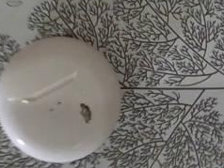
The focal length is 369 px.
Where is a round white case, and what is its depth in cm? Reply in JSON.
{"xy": [59, 111], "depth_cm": 13.8}
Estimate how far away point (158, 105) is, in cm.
16.1
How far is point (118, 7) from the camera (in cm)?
16.0
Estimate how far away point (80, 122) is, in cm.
13.9
